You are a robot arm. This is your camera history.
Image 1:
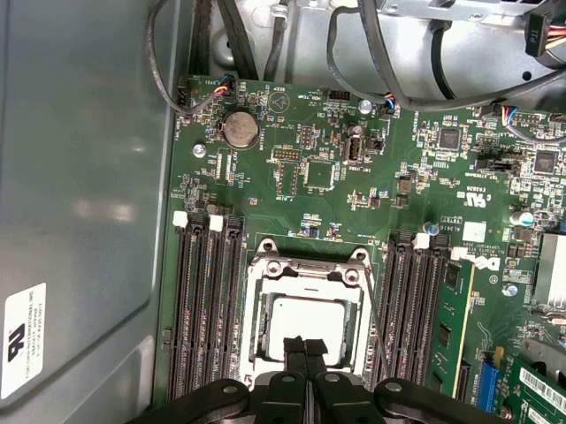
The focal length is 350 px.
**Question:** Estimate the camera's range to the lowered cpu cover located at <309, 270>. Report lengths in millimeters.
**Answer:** approximately 206 mm

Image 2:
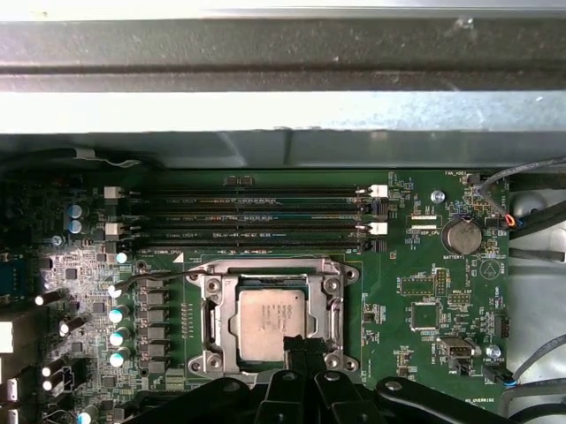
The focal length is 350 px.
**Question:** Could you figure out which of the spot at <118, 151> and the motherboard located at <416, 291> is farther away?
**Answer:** the motherboard located at <416, 291>

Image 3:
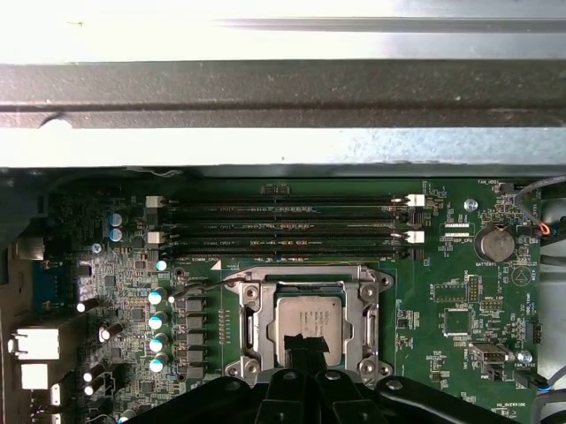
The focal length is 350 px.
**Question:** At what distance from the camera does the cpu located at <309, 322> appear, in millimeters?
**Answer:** approximately 207 mm

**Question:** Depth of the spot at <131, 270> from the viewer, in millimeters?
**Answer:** approximately 214 mm

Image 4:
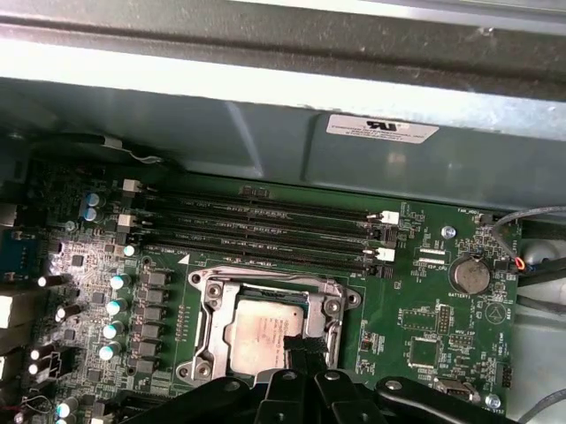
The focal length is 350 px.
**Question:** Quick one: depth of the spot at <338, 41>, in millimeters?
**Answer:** approximately 62 mm

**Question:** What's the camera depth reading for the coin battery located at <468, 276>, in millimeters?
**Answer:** approximately 201 mm

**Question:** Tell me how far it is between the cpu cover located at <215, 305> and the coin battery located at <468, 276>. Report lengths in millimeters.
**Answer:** approximately 148 mm

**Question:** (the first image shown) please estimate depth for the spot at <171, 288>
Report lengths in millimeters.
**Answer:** approximately 213 mm

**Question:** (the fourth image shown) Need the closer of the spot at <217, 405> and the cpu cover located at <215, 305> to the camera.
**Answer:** the spot at <217, 405>

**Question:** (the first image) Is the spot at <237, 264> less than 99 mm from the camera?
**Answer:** no

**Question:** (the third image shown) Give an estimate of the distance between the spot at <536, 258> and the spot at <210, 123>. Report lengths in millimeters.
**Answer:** approximately 231 mm

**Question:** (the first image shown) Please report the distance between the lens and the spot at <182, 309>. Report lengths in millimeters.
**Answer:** approximately 209 mm

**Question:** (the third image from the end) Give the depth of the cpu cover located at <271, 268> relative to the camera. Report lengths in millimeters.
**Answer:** approximately 209 mm

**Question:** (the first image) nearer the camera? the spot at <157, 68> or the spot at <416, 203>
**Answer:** the spot at <157, 68>

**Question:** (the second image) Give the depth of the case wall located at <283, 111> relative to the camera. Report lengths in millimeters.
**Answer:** approximately 60 mm

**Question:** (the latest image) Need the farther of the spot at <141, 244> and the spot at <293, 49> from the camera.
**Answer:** the spot at <141, 244>

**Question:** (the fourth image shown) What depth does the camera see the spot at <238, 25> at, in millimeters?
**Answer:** approximately 63 mm

